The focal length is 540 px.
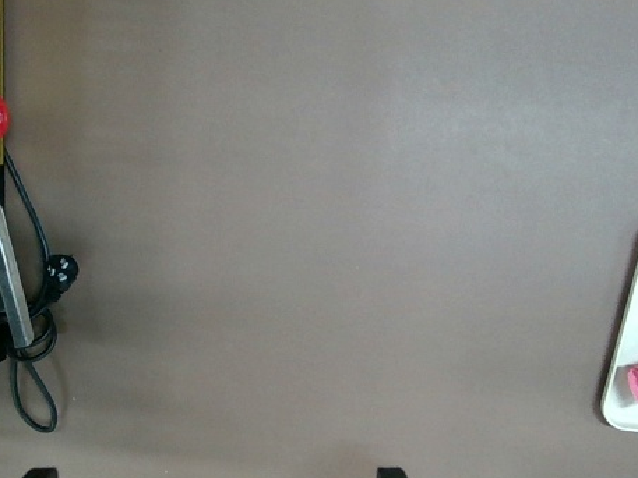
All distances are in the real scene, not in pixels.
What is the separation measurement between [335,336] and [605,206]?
1.083ft

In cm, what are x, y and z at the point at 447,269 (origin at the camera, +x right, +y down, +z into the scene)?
(14.4, 3.6, 62.5)

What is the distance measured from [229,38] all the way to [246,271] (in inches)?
9.87

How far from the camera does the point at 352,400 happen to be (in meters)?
0.641

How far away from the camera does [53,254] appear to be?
595 mm

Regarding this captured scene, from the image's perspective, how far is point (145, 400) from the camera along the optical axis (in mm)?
628

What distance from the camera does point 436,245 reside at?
2.036 ft

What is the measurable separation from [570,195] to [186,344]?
464 mm

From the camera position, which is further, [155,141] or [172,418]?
[172,418]

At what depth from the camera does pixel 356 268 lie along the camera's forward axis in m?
0.620

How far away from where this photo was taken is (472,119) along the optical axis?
1.985ft

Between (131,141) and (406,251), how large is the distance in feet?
1.077

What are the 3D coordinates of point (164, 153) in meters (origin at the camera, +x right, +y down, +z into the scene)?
(-0.171, -0.093, 0.592)

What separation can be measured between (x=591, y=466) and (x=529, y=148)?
1.295 ft

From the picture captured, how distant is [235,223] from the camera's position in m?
0.606

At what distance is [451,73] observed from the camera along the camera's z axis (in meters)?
0.598

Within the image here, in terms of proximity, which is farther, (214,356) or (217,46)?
(214,356)

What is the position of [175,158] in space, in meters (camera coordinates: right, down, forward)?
(-0.159, -0.088, 0.593)

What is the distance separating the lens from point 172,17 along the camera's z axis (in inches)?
22.72

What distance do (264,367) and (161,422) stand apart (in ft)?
0.483

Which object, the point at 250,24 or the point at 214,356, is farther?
the point at 214,356
